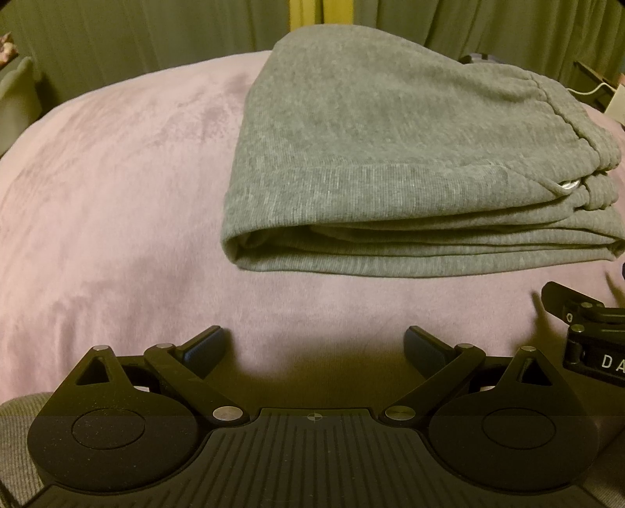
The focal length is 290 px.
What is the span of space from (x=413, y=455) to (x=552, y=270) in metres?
0.207

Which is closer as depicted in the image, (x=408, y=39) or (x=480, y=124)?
(x=480, y=124)

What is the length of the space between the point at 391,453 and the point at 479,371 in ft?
0.153

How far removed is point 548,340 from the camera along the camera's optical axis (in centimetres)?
14.4

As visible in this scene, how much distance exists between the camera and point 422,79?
20.3 cm

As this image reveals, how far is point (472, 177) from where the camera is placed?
0.130 meters

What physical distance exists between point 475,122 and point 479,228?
9.2cm

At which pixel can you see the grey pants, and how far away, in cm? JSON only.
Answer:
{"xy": [410, 164], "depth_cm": 13.8}

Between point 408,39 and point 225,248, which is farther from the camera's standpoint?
point 408,39

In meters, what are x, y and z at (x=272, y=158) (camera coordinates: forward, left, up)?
(0.151, 0.023, 0.054)

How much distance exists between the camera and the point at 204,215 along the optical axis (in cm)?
19.5

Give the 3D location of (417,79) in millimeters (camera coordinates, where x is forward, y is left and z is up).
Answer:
(203, -87, 151)

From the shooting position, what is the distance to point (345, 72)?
194 mm

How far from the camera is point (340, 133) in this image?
0.181 m

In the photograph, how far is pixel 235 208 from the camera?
14.3cm

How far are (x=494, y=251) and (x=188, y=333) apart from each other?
201 mm

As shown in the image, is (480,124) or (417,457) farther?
(480,124)

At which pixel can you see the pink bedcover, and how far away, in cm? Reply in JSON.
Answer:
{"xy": [117, 195], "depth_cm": 20.9}

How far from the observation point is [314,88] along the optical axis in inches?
7.67
